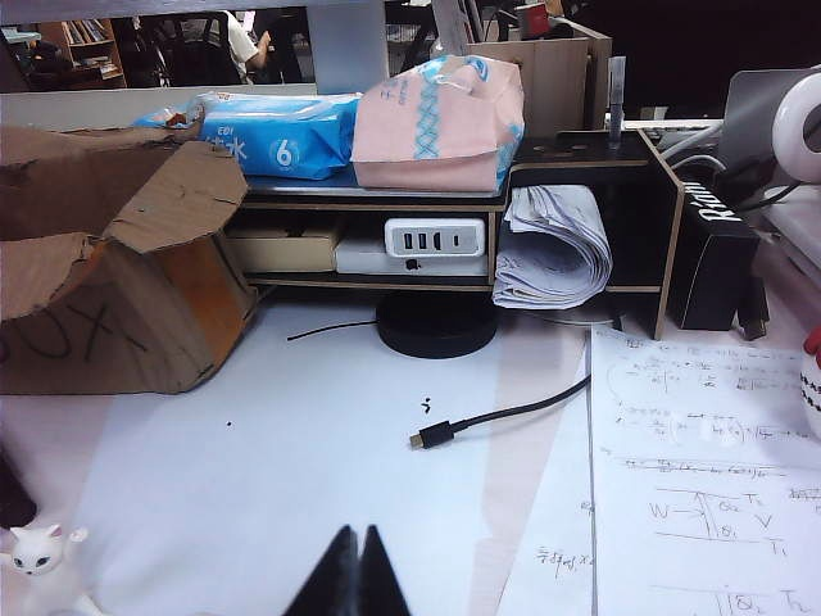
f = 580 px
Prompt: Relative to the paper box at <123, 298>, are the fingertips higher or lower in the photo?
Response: lower

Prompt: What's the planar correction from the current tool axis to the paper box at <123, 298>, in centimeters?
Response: left: 17.4cm / down: 10.0cm

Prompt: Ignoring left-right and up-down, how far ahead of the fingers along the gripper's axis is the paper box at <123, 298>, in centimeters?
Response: 23.9cm

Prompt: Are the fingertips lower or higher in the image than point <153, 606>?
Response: higher

